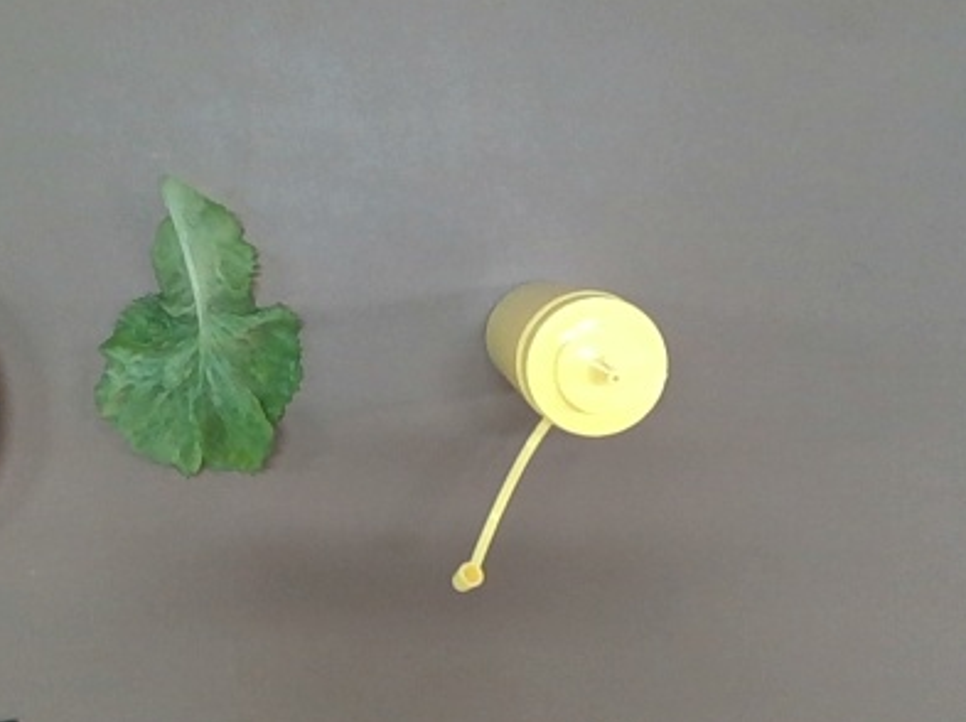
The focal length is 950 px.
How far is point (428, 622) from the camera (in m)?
0.600
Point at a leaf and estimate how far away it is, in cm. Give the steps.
Position in the image: (197, 389)
Edge pixels: (163, 463), (247, 242)
Size in pixels = √((247 − 163)² + (463 − 242)²) = 236 px
Actual size ≈ 14.1 cm
Distance from the camera = focal length × actual size / size in pixels = 950 × 14.1 / 236 = 56.8 cm
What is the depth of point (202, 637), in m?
0.603
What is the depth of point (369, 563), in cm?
59.5
